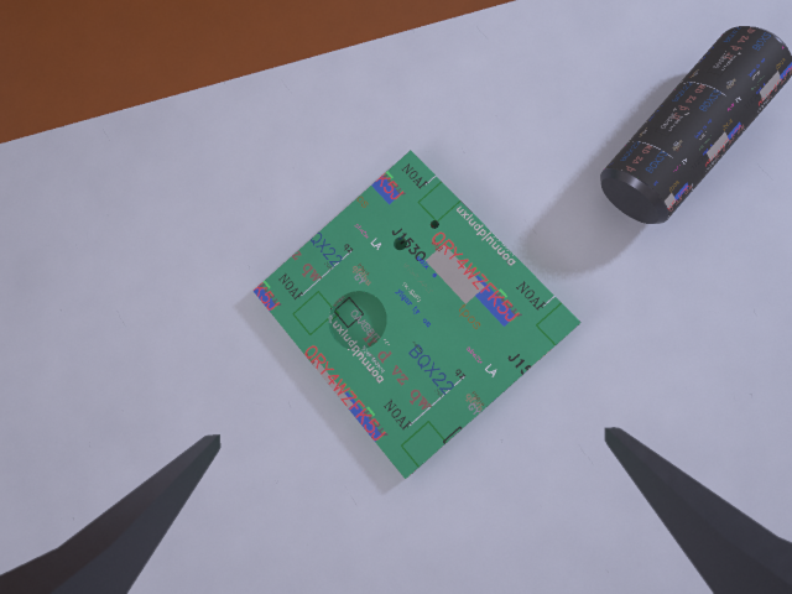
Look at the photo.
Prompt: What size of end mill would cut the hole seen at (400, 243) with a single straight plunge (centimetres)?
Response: 1.0

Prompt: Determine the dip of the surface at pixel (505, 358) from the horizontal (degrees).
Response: 0

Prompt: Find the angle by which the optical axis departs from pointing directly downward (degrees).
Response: 15

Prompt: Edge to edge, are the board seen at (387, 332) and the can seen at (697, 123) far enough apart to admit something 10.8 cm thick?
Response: No

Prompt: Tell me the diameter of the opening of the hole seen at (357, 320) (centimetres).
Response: 4.3

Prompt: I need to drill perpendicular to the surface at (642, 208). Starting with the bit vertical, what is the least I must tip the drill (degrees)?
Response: 90

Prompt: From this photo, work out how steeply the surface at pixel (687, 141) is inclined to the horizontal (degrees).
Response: 11

